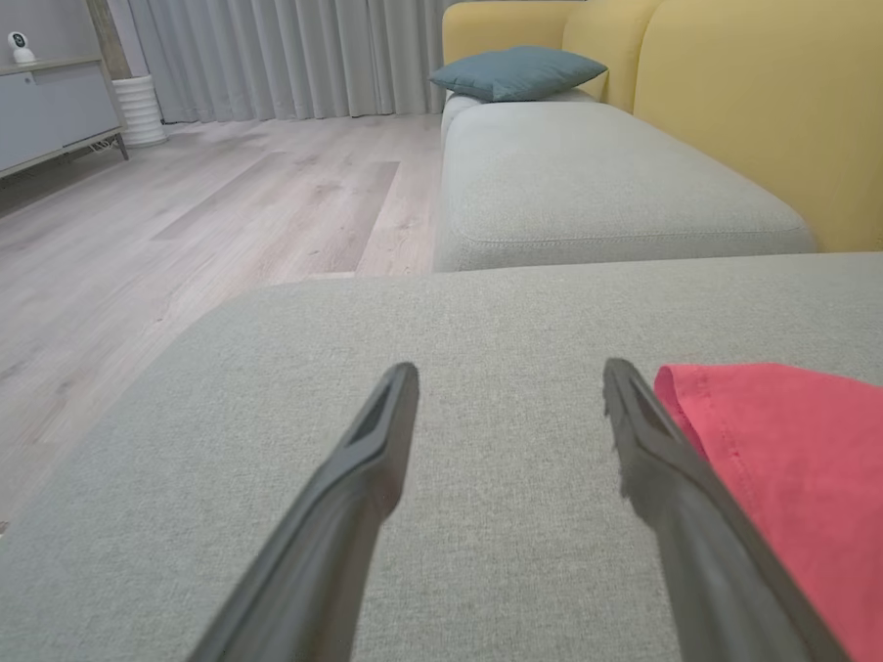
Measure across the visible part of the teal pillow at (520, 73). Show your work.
Physical size ≈ 64.5 cm
Edges: (430, 78), (606, 69)
Size in the image = sqrt((606 - 430)^2 + (78 - 69)^2) = 176 px
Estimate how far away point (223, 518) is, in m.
0.246
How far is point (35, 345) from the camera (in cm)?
103.6
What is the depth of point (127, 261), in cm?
139.6
